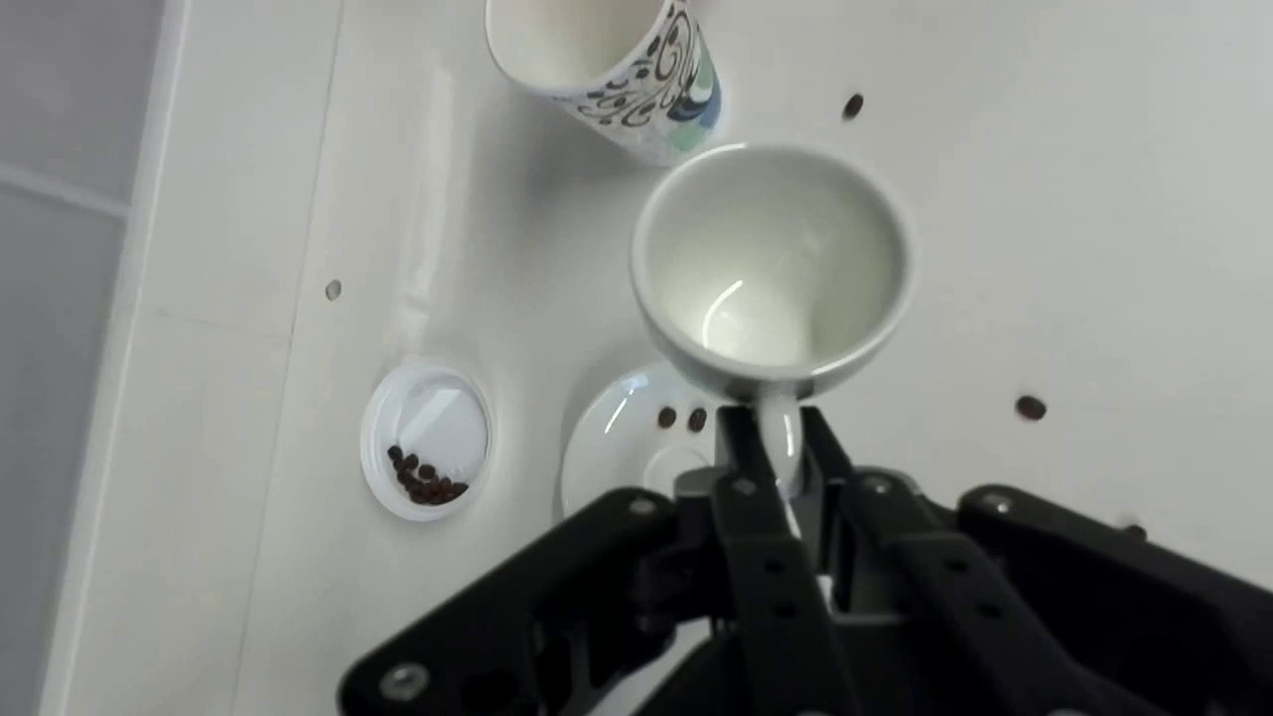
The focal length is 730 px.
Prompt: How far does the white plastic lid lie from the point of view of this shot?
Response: 43.9 cm

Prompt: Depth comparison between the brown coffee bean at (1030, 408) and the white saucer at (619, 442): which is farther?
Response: the white saucer

